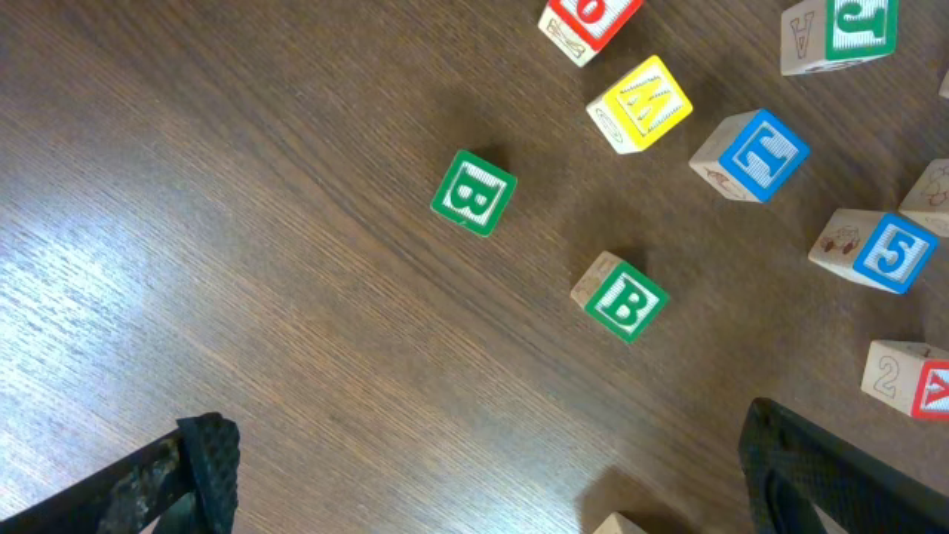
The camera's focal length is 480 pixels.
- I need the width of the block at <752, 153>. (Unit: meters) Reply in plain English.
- Roughly 0.040 m.
